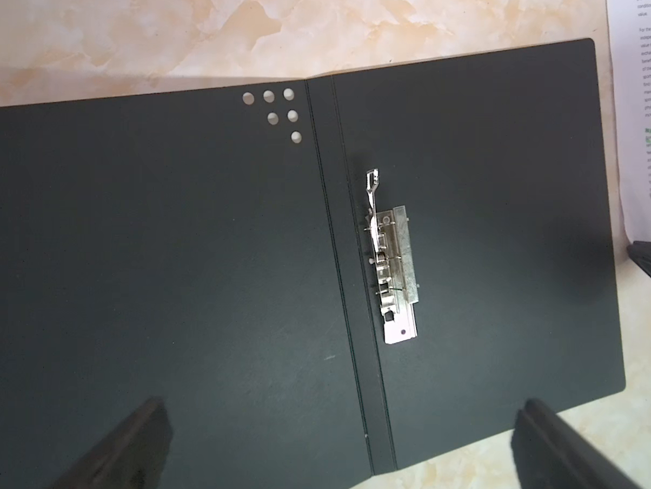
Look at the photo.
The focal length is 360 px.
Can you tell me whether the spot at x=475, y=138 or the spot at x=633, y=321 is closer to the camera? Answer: The spot at x=475, y=138
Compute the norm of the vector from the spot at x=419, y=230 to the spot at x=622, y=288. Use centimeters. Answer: 21.0 centimeters
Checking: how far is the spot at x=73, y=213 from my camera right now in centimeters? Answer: 25.8 centimeters
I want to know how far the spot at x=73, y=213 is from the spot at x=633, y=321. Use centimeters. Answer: 48.1 centimeters
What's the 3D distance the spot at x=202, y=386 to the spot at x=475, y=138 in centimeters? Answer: 28.1 centimeters
